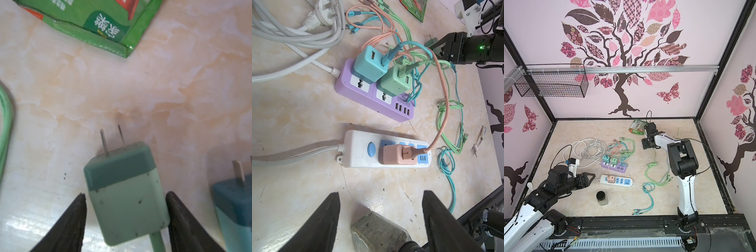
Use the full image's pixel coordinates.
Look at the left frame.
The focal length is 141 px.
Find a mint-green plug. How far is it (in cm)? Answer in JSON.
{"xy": [126, 196], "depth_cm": 7.9}
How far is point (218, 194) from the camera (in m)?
0.095
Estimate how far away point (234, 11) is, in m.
0.110
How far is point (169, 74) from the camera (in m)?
0.108
